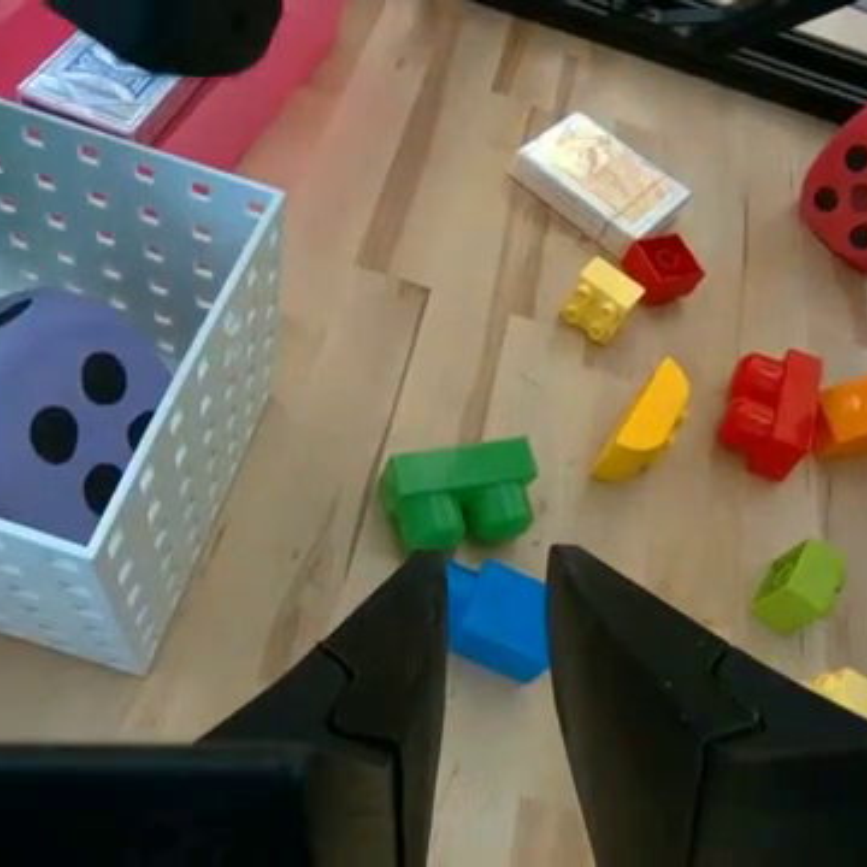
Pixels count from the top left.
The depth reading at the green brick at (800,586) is 34 cm.
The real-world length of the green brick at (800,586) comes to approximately 4 cm.
